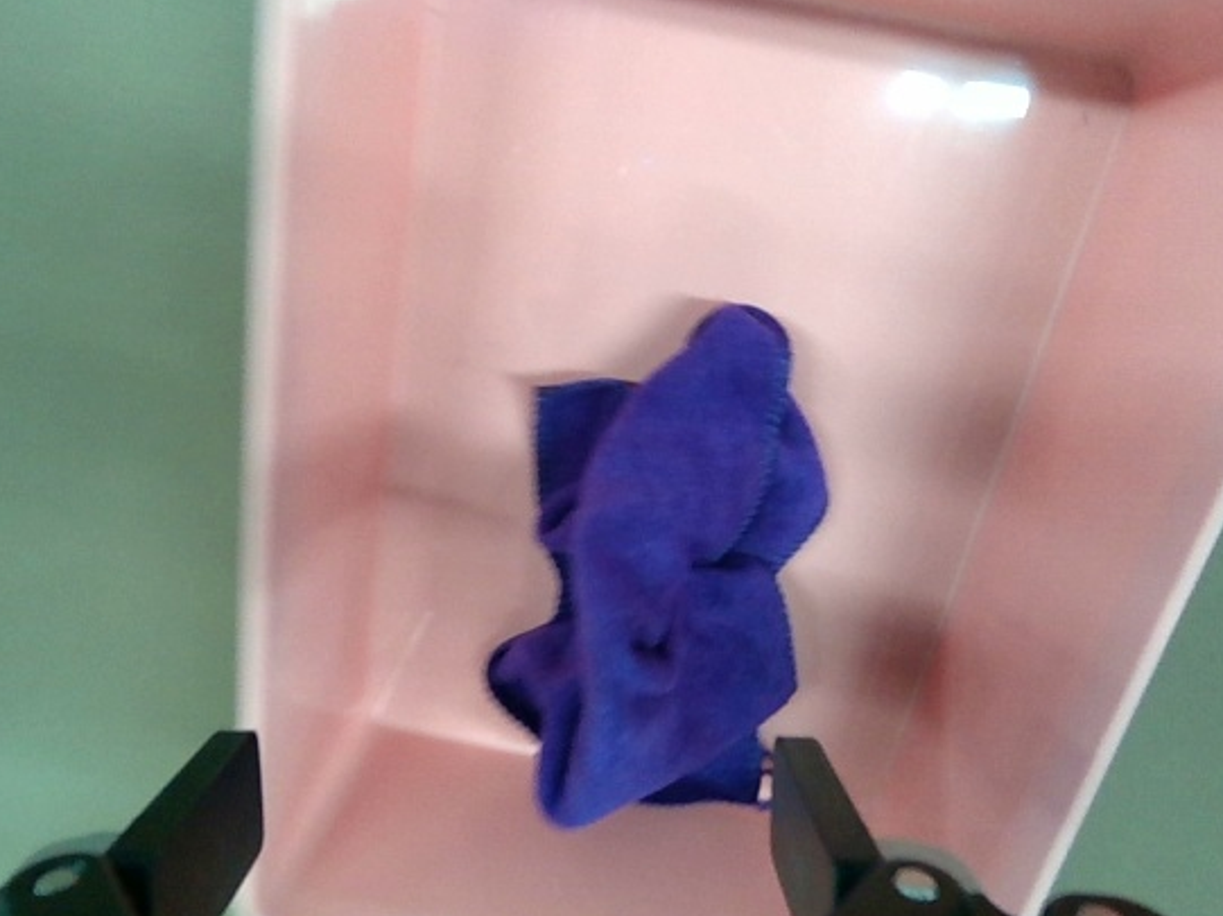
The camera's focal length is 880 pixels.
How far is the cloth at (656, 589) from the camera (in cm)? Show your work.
True size ≈ 16.6 cm
Edges: (617, 807), (706, 315)
Apparent size = √((706 - 617)² + (807 - 315)²) = 500 px
Depth = focal length · true size / apparent size = 880 · 16.6 / 500 = 29.2 cm
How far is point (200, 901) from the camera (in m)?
0.126
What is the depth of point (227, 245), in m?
0.307
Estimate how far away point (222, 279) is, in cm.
31.1
